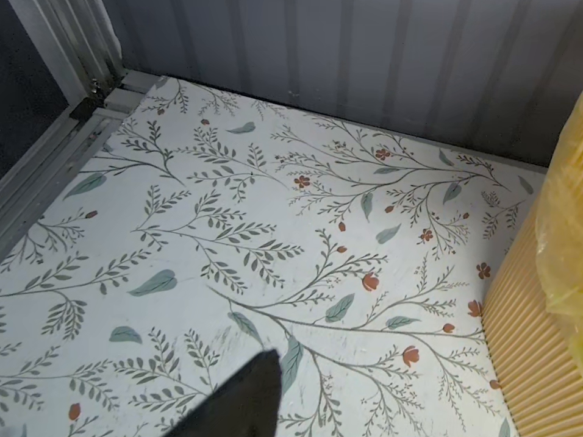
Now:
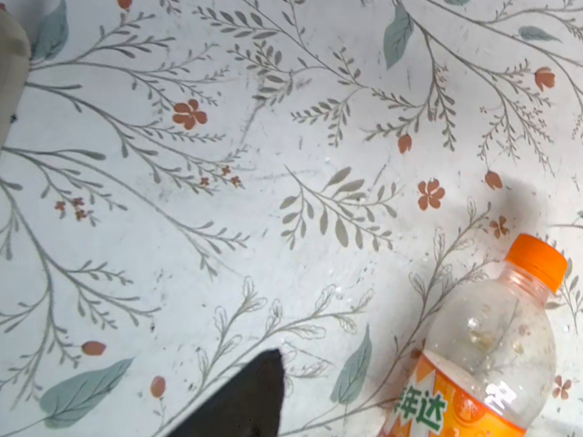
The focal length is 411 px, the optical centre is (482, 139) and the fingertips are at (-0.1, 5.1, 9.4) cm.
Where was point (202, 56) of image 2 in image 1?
out of view
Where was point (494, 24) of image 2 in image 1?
[366, 325]
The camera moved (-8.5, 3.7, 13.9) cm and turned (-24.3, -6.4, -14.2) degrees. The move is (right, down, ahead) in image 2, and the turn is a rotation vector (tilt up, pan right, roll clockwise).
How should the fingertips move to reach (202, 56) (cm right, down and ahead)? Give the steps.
In image 1: out of view, so can't triangulate
Depth by eye: about 21.4 cm
Right of the camera: about -14.6 cm
Down from the camera: about -4.0 cm
Offset = (right, down, depth) - fingertips = (-14.6, -4.0, 21.4) - (-0.1, 5.1, 9.4) = (-14.5, -9.1, 12.0) cm
Between the fingers? no
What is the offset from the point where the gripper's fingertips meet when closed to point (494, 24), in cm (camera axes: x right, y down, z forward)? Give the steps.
In image 1: (366, 325)
Lens distortion: small
With the camera's turn undone = (366, 325) rotated by (24.3, 6.4, 14.2) degrees = (404, 114)
Shift in x = 404 - 494 = -90 px
Pixels from centre = 404 - 482 = -78 px
Depth = (focal length * move right - pixels from centre * move ahead) / shift = (411 * (-8.5) - (-78) * 13.9) / (-90) = (-3493.5 - (-1084.2)) / (-90) = -2409.3 / (-90) = 26.8 cm
Right of the camera: about 0.7 cm
Down from the camera: about -7.0 cm
Offset = (right, down, depth) - fingertips = (0.7, -7.0, 26.8) - (-0.1, 5.1, 9.4) = (0.8, -12.1, 17.4) cm
Between the fingers? no
